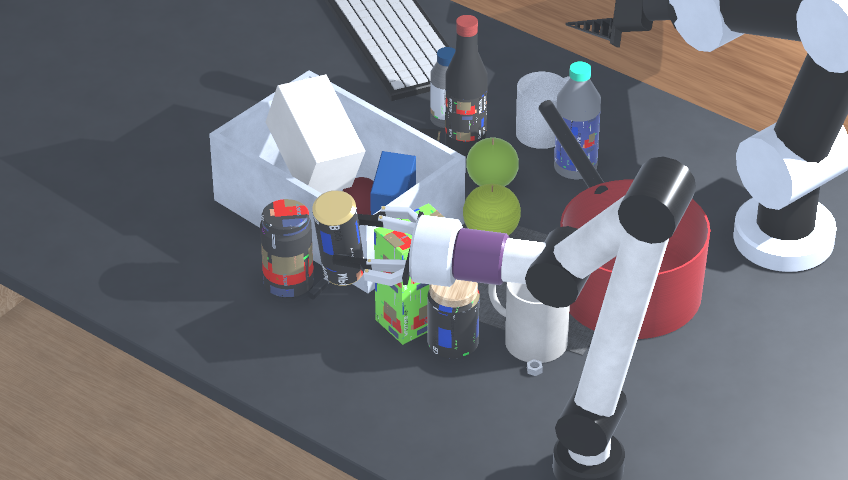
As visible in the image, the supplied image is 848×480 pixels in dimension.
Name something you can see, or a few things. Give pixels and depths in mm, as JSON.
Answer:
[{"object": "can", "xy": [337, 235], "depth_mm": 2972}, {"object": "mug", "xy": [529, 111], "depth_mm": 3558}]

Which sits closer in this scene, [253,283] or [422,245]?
[422,245]

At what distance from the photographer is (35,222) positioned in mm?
3469

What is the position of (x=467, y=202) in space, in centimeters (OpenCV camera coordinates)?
(6.0, -5.2, 340.9)

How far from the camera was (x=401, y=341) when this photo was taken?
128.76 inches

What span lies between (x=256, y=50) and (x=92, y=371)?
691 mm

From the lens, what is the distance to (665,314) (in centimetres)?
326.1

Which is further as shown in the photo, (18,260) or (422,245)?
(18,260)

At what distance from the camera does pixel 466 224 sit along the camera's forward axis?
3416 millimetres

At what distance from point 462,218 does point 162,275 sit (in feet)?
1.404

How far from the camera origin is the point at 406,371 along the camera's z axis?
10.615ft

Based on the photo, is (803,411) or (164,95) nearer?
(803,411)

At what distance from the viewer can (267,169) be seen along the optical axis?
11.056 ft

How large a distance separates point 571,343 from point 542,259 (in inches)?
14.15

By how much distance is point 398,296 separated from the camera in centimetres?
322.4

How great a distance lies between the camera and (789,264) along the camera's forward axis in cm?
337.2

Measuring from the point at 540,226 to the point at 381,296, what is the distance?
0.309m

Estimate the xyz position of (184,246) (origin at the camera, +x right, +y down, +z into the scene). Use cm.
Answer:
(-33.5, 0.9, 342.9)
